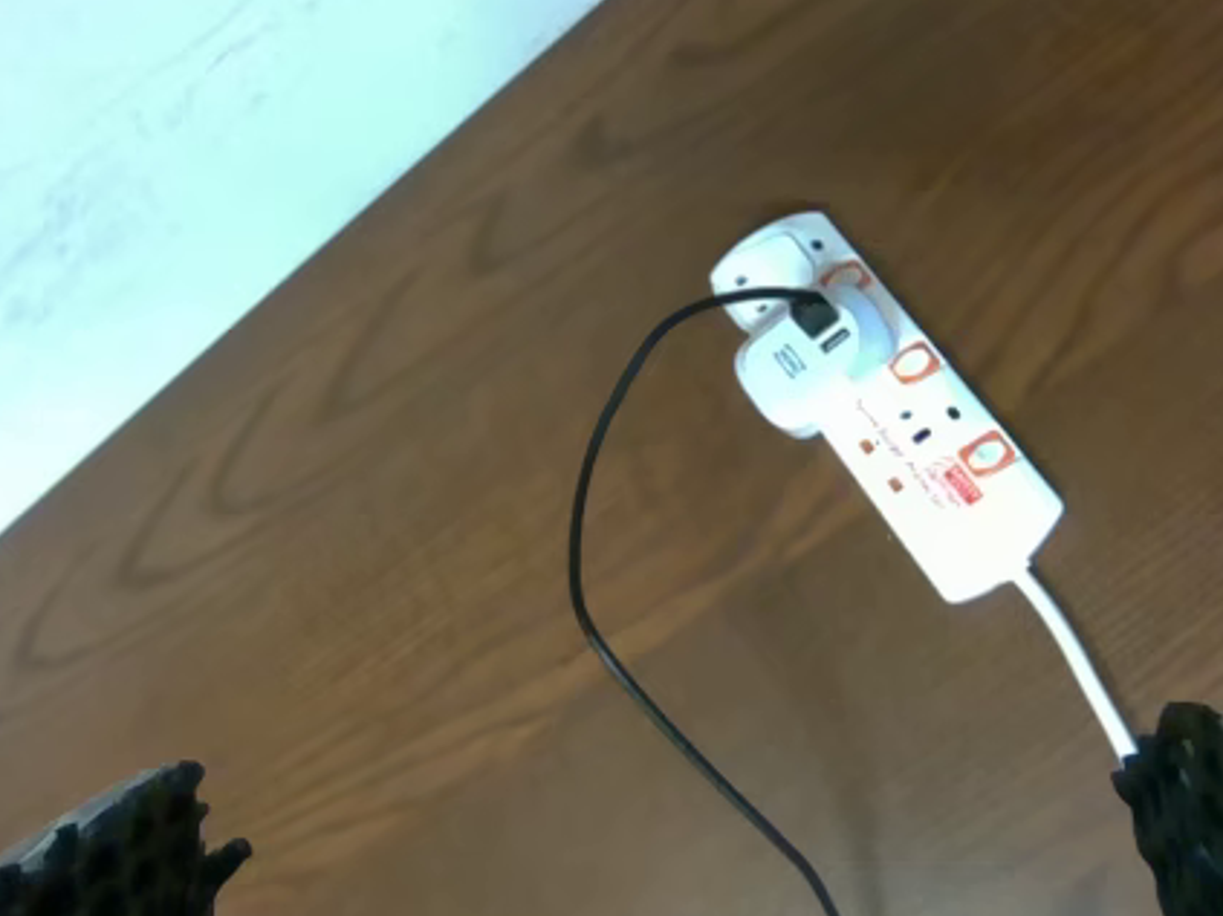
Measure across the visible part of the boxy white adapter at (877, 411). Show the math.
Physical span ≈ 25.1 cm
Edge pixels: (736, 246), (1089, 659)
Span in the image = sqrt((1089 - 736)^2 + (659 - 246)^2) = 543 px
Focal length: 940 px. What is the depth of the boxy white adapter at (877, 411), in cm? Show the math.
Distance from the camera = focal length * physical span / span in the image = 940 * 25.1 / 543 = 43.5 cm
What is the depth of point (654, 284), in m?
0.519
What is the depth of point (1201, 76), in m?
0.431
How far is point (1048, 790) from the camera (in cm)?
40.0
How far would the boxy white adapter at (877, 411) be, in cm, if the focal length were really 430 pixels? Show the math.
Distance from the camera = focal length * physical span / span in the image = 430 * 25.1 / 543 = 19.9 cm
